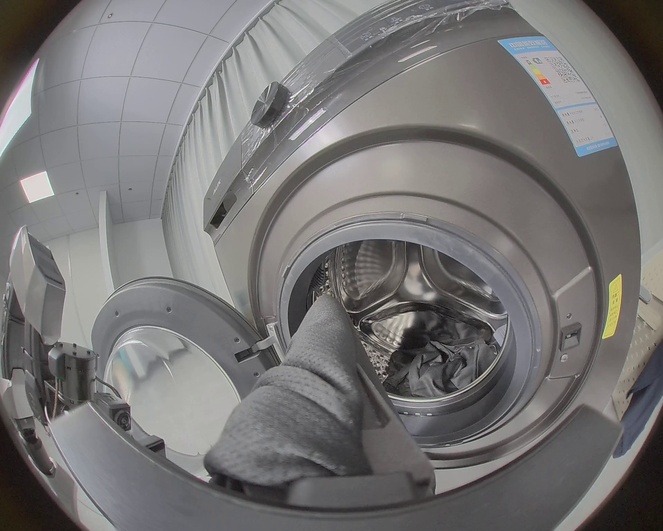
Compared with the spot at pixel x=414, y=406, the drum located at x=415, y=276 is farther from the lens by 16.8 cm.
From where the picture was taken, the spot at pixel x=241, y=238 is about 26.5 cm away.
For the spot at pixel x=447, y=380 versus the spot at pixel x=271, y=104, closer to the camera is the spot at pixel x=271, y=104.
The spot at pixel x=432, y=161 appears at a camera distance of 11.5 cm.
Taking depth into account, the drum located at x=415, y=276 and the spot at pixel x=432, y=161 are 33.6 cm apart.
The 3D distance between the spot at pixel x=369, y=120 and the spot at pixel x=241, y=238 comes to 23.9 cm.
The spot at pixel x=369, y=120 sits 12.1 cm from the camera.
